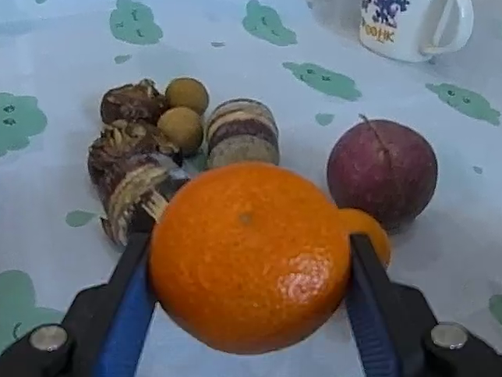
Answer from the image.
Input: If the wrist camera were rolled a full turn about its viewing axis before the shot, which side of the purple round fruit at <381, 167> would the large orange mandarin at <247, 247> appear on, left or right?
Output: left
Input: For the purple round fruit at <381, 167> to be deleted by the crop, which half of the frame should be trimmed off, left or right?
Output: right
